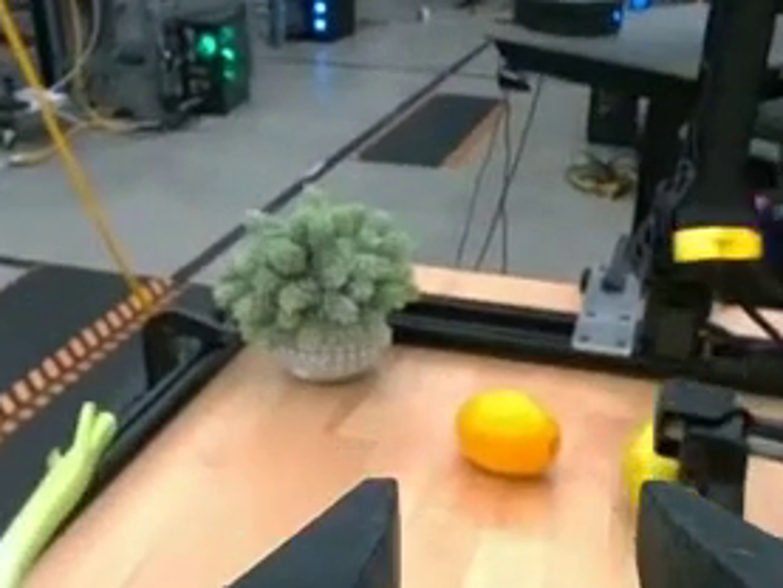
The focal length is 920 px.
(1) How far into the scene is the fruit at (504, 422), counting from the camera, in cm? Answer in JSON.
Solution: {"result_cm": 63.2}
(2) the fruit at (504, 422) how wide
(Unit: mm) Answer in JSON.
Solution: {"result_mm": 68}
